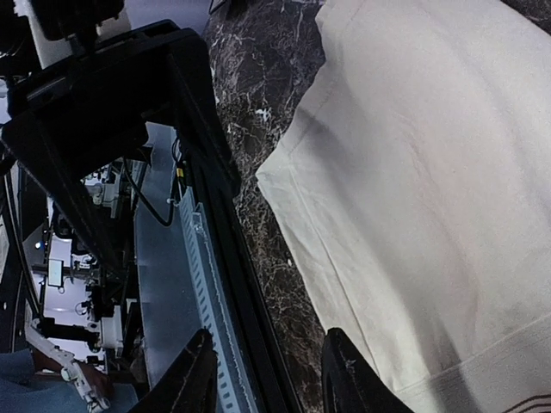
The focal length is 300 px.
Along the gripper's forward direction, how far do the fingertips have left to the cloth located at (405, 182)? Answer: 6.1 centimetres
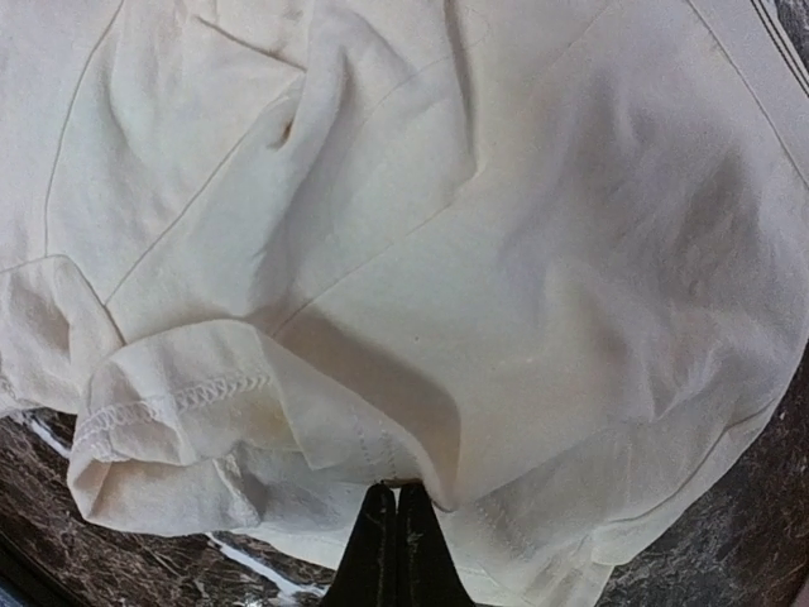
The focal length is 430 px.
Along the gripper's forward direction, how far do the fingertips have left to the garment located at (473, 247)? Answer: 2.3 centimetres
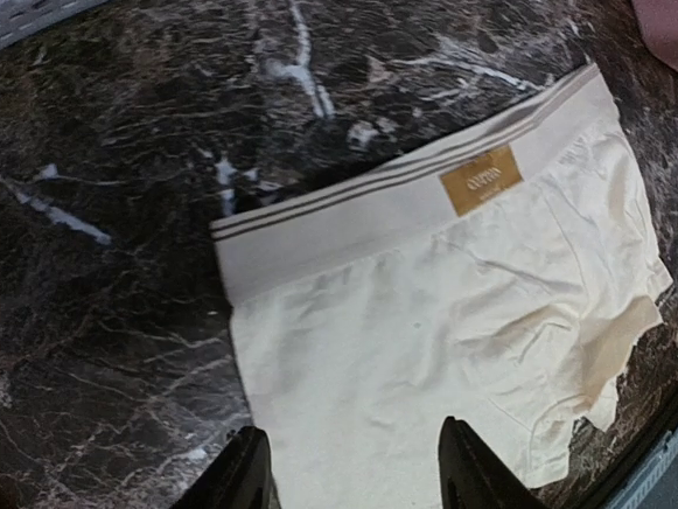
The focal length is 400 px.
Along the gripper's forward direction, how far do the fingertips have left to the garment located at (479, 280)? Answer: 11.6 centimetres
